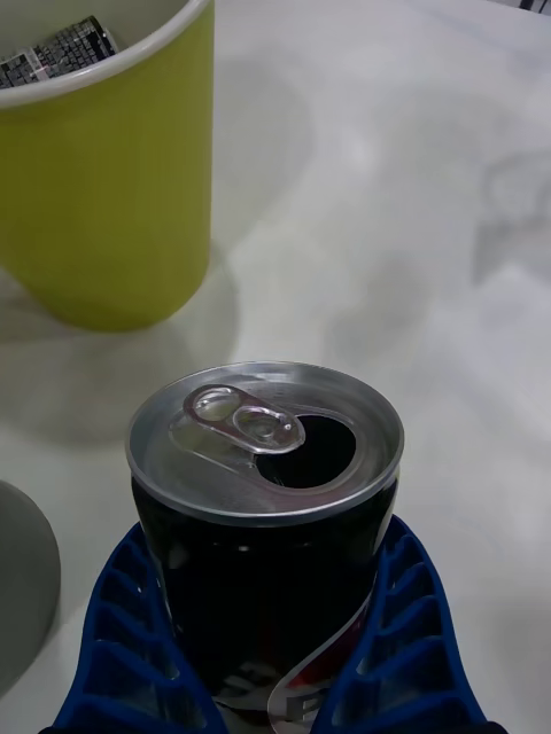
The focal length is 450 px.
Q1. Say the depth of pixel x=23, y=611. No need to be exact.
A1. 28 cm

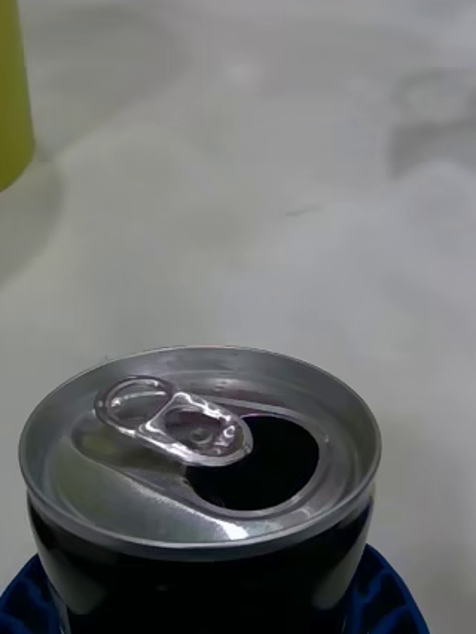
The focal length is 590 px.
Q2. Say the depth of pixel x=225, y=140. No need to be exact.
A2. 42 cm

